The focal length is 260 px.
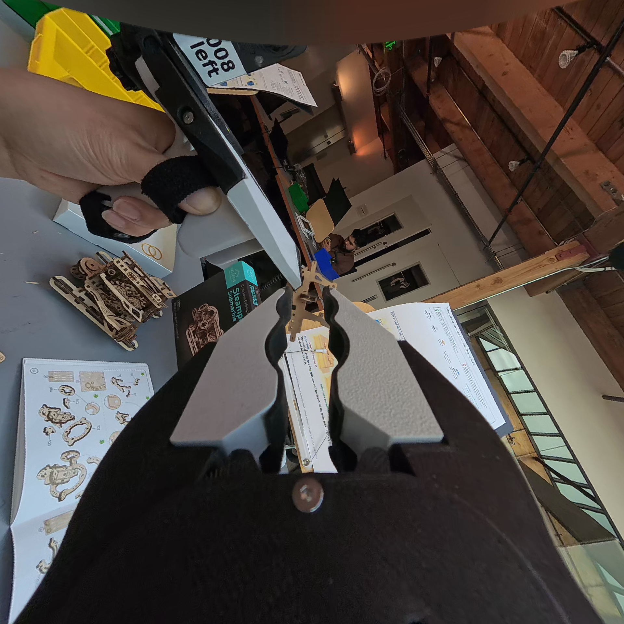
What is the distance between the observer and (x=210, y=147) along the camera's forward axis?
0.428 ft

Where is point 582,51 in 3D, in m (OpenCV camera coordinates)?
(2.189, -2.107, 2.118)

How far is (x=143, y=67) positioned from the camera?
0.457ft

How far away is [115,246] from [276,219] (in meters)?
0.401

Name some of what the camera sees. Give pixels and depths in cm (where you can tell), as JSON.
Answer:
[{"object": "grey table", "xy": [30, 317], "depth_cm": 29.9}, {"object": "black kit box", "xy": [216, 314], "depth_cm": 44.9}, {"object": "partly built wooden model", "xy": [111, 297], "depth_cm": 35.4}, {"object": "open assembly booklet", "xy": [77, 422], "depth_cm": 28.8}, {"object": "white box", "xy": [141, 250]}]

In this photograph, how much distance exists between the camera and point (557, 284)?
3.065 metres

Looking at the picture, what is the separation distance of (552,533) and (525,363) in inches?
77.25

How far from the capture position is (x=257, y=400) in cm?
7.3

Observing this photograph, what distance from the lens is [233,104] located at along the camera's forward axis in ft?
10.480

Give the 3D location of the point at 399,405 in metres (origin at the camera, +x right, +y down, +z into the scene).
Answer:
(0.024, 0.026, 0.071)

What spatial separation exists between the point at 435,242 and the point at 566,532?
4.193m

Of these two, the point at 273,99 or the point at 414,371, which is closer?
the point at 414,371

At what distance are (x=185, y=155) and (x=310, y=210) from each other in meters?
2.398

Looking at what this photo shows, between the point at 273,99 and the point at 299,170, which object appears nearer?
the point at 299,170

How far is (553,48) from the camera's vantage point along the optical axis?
2.473 metres

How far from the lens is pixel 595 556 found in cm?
290.1

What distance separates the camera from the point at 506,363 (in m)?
3.955

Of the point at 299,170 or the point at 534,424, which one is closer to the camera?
the point at 299,170
